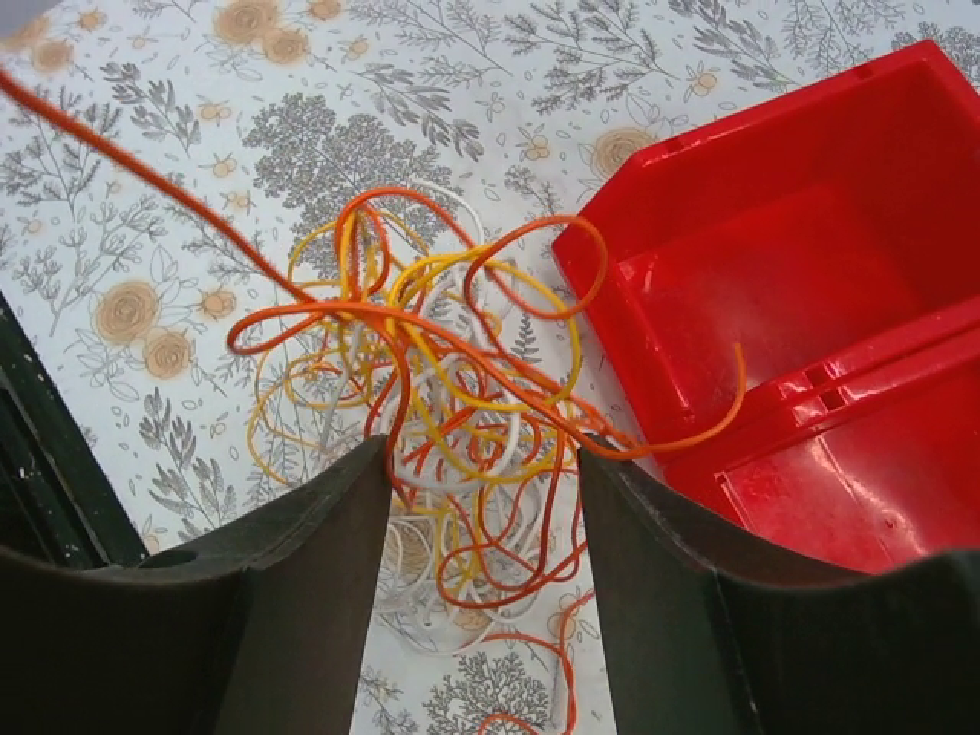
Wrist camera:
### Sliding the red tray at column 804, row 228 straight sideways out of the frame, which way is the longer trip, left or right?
left

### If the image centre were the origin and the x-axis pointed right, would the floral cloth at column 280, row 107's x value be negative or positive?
negative

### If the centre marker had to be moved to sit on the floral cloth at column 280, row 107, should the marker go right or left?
left

